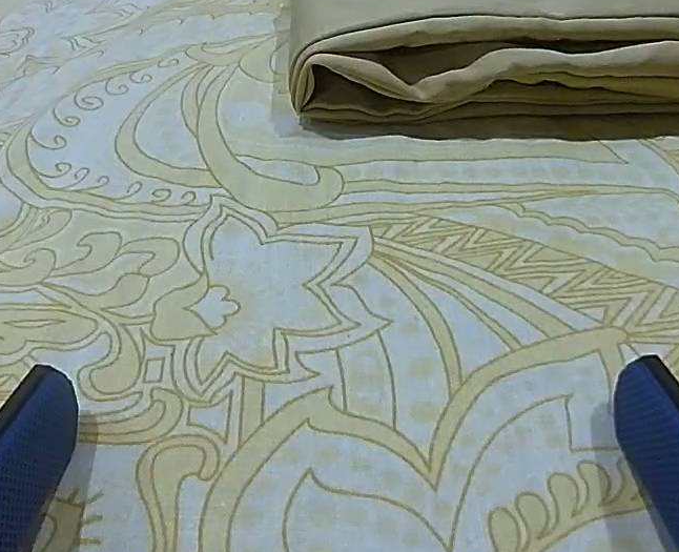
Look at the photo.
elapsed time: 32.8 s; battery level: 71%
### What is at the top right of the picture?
A folded khaki cloth item

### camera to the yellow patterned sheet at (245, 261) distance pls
roughly 15.3 centimetres

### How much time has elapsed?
The elapsed time is 32.8 s.

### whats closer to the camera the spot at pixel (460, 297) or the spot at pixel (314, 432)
the spot at pixel (314, 432)

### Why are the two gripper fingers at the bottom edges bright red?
They aren't red; the gripper fingers are blue.

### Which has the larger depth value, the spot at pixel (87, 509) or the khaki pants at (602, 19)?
the khaki pants at (602, 19)

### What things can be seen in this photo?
Folded fabric, a patterned sheet, two gripper fingers

